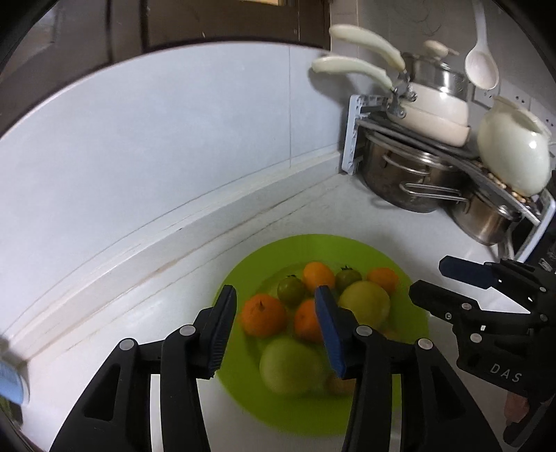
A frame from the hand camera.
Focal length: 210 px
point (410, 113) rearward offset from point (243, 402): 0.12 m.
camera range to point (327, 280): 0.20 m.
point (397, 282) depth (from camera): 0.19 m.
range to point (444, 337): 0.17 m.
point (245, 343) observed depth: 0.17 m.
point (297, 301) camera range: 0.20 m.
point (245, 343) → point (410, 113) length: 0.38 m.
